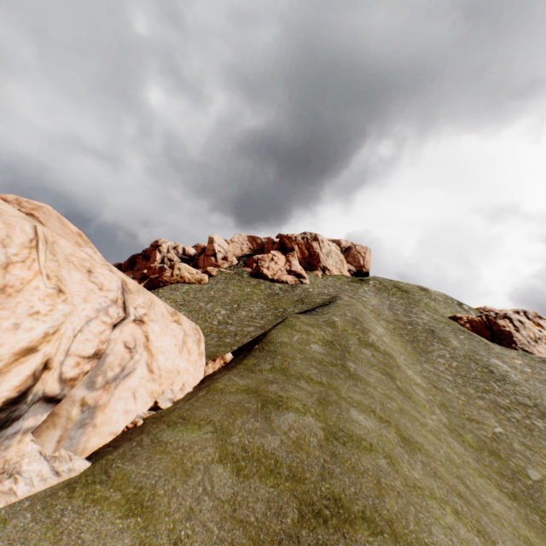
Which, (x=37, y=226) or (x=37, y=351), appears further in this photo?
(x=37, y=226)

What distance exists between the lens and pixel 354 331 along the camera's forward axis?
24.9 meters

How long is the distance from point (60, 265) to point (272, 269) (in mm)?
50236

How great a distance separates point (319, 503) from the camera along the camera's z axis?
8.48m

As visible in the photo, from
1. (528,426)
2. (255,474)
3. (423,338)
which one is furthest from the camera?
(423,338)

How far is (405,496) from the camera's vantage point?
912cm

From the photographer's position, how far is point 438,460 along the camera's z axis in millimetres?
12641

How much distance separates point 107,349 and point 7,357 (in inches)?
200

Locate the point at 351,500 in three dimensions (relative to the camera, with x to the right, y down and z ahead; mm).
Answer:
(2455, 7150, 8586)

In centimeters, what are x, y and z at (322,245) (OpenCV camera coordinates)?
(1221, -690, 6794)

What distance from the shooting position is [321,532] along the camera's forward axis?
7641mm

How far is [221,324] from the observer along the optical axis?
116ft

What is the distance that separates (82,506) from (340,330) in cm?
2057

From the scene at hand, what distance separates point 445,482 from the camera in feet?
36.2

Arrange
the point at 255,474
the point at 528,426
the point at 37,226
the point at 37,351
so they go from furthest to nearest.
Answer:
1. the point at 528,426
2. the point at 255,474
3. the point at 37,226
4. the point at 37,351

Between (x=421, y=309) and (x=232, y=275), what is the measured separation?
38299mm

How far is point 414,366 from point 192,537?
79.0 ft

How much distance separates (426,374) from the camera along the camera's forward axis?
81.8 feet

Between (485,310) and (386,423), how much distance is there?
6834 centimetres

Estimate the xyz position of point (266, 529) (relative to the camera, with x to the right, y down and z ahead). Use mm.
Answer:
(-179, 7190, 7656)

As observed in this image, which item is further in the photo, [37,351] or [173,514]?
[173,514]

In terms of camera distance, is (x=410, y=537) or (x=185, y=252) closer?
(x=410, y=537)

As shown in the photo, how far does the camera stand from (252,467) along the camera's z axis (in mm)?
9398
